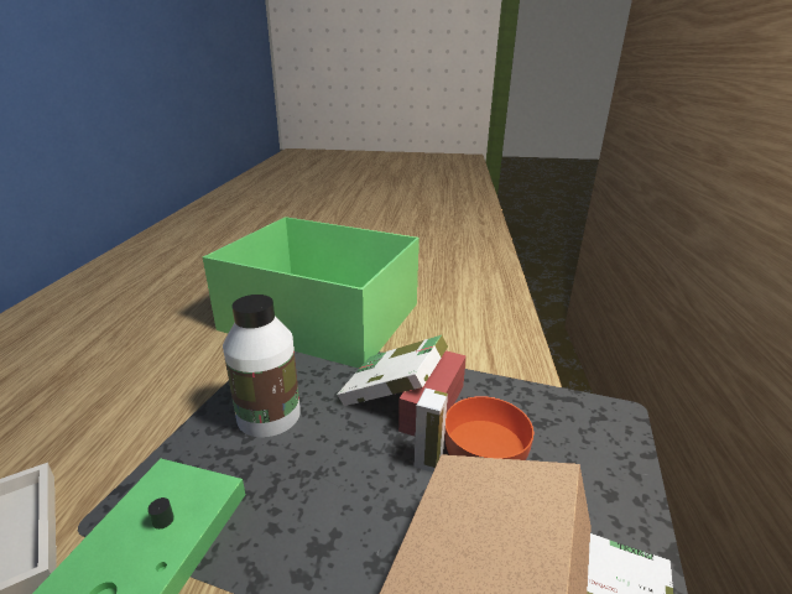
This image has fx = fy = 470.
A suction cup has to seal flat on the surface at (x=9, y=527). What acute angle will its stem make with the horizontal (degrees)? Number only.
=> 90
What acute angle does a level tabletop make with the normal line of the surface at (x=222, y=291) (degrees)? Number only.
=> 0
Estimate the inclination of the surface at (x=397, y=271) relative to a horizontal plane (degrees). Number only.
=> 90
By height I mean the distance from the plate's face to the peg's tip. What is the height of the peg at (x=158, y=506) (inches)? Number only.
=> 0.5
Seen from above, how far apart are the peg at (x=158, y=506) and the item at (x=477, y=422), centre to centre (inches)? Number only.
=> 9.1
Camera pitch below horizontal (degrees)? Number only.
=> 27
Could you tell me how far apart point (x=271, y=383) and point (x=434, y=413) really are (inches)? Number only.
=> 5.0
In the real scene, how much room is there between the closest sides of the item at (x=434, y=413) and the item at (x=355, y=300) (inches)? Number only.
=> 4.6
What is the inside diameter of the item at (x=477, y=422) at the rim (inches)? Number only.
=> 2.6
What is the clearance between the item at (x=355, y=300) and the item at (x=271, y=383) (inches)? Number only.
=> 2.5
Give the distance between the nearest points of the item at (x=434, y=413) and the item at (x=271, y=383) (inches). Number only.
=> 4.3
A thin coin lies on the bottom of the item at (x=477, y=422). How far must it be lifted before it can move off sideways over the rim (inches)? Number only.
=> 0.9
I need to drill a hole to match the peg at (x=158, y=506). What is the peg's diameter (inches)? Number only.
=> 0.5
